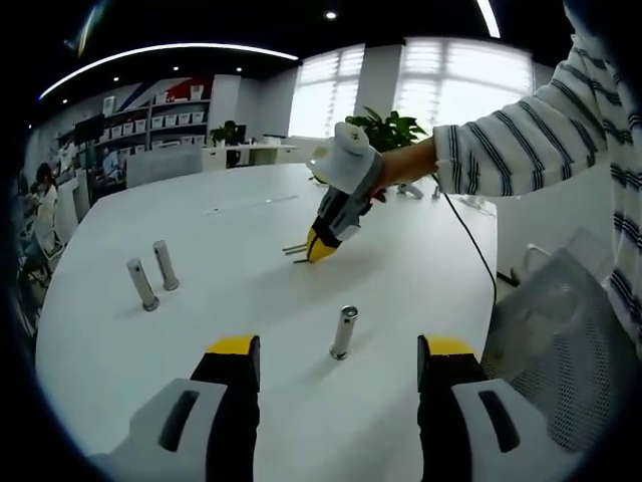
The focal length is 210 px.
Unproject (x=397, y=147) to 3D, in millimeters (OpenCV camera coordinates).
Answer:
(253, -398, 768)

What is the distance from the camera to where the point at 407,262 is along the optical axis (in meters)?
0.370

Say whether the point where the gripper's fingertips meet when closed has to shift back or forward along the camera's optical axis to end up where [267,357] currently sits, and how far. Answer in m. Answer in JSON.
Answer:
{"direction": "forward", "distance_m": 0.059}

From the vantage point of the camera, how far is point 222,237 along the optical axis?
1.159 ft

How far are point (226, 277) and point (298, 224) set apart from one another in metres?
0.216

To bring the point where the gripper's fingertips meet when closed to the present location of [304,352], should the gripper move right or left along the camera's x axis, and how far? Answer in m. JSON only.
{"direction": "left", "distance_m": 0.034}

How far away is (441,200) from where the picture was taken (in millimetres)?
959

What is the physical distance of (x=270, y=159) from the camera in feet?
9.886

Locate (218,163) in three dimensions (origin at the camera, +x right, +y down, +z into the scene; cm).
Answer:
(-151.8, -106.8, 230.8)

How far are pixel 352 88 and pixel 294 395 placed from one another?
352.1 centimetres

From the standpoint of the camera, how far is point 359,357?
0.190 m

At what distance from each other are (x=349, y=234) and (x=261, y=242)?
168 mm

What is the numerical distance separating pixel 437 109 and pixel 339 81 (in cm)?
173.0

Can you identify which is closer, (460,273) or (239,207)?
(460,273)

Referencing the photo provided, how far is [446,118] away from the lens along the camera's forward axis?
74.10 inches

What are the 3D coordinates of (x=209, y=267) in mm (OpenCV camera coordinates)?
(-187, 33, 275)

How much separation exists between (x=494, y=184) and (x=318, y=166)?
0.222m

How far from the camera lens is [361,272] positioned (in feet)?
1.061

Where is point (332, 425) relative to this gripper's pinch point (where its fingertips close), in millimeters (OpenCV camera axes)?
(-6, 85, 10)

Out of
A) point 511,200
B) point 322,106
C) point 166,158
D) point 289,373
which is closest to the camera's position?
point 289,373

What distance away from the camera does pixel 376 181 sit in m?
0.245

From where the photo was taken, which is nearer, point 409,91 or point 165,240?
point 165,240

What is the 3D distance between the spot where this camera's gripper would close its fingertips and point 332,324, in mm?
115

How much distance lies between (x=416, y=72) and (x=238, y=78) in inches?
161.75

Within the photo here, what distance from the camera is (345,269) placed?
0.326 metres

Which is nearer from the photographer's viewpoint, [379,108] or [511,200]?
[511,200]

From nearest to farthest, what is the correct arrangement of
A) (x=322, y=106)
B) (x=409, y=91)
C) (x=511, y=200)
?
(x=511, y=200) < (x=409, y=91) < (x=322, y=106)
